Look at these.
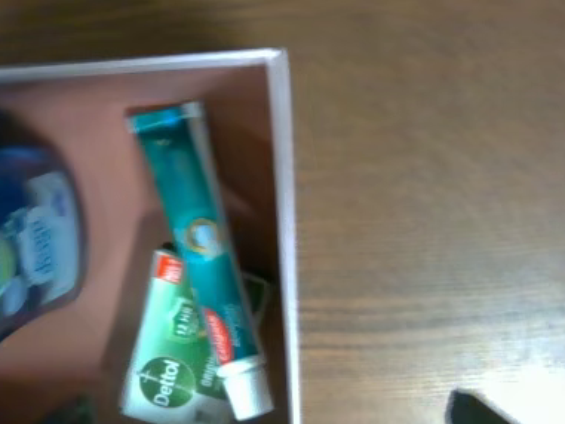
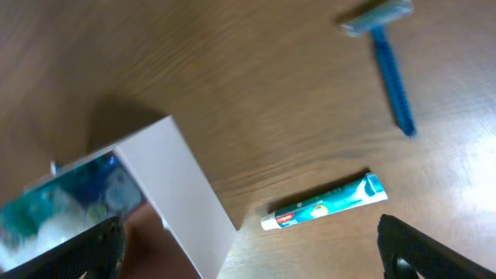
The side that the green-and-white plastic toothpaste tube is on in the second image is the right.
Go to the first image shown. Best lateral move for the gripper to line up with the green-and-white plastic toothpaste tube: left.
